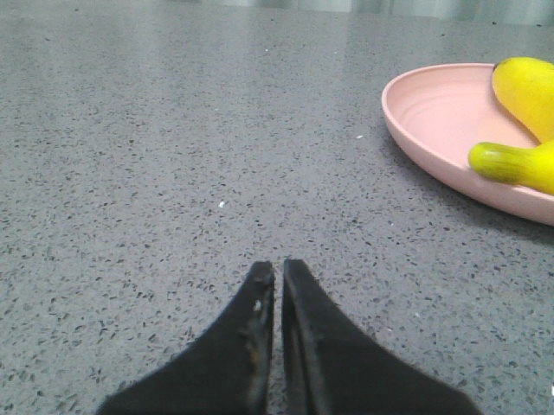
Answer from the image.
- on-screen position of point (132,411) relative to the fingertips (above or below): below
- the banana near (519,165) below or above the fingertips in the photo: above
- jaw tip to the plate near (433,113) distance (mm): 242
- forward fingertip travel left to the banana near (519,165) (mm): 83
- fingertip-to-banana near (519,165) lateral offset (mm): right by 108
